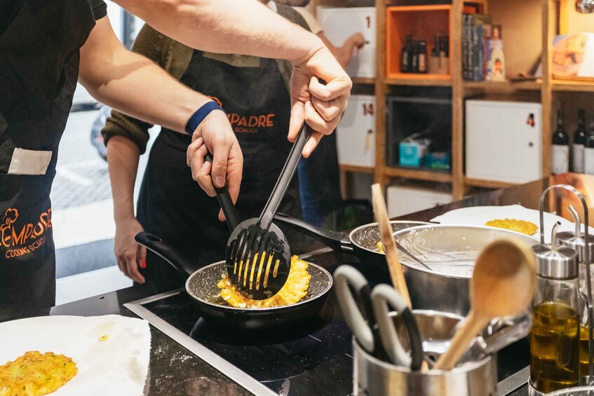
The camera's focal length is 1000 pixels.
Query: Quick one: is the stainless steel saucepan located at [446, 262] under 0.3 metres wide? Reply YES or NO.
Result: YES.
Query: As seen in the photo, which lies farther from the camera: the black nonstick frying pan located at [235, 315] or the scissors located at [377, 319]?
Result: The black nonstick frying pan.
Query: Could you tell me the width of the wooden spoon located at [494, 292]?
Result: Approximately 0.06 metres.
